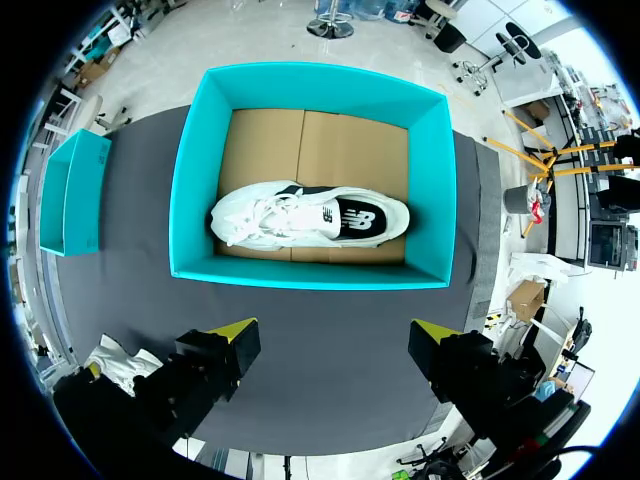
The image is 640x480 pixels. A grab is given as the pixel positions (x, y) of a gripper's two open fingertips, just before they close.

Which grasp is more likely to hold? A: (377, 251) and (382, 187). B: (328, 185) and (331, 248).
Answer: B

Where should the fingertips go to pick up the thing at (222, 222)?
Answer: [[313, 249], [315, 185]]

